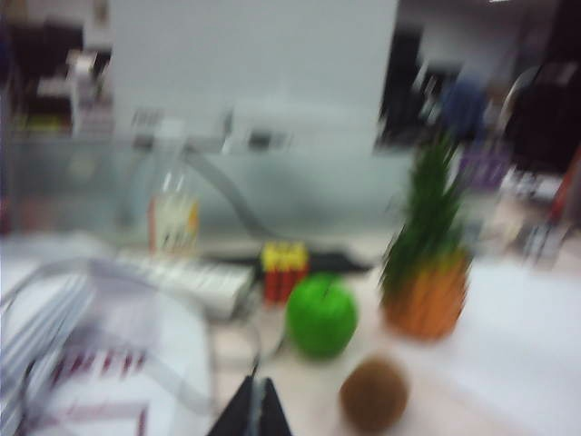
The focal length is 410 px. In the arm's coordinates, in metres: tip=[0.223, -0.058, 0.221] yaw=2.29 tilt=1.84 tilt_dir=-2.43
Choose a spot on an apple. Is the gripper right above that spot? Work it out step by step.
Apple: pixel (321, 309)
Where the gripper would land: below the image
Offset right in the image: about 0.037 m
Offset up in the image: about 0.299 m
Image right, in the arm's axes = (cos(yaw), sin(yaw)) = (cos(2.29), sin(2.29)) = (-0.659, 0.752)
Image up, in the arm's axes = (-sin(yaw), cos(yaw)) = (-0.752, -0.659)
Move = offset right * image right + offset up * image up = 0.037 * (-0.659, 0.752) + 0.299 * (-0.752, -0.659) = (-0.249, -0.169) m
Target = tip + move = (0.223, -0.058) + (-0.249, -0.169) = (-0.026, -0.227) m
Distance to move = sqrt((-0.249)^2 + (-0.169)^2) = 0.301 m
Lined up (within 0.02 m)? 0.301 >= 0.02, so no
